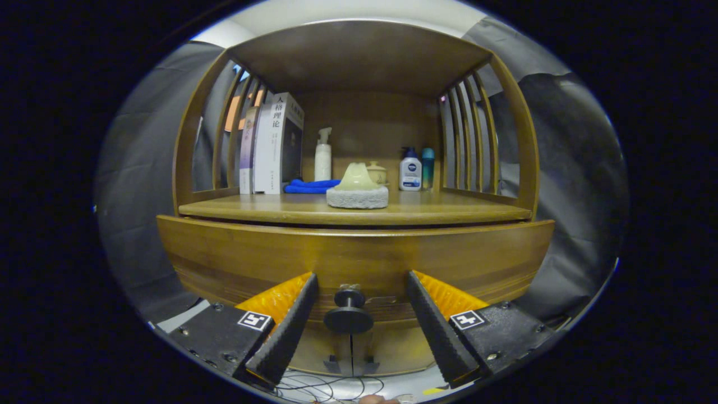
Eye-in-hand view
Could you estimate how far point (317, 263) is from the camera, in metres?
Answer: 0.14 m.
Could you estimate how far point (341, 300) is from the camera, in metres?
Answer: 0.13 m.
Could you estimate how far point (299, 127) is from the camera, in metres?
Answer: 0.43 m.
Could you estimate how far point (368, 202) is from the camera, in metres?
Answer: 0.19 m.
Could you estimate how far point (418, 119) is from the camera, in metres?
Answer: 0.48 m.
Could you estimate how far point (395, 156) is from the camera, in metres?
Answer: 0.50 m.
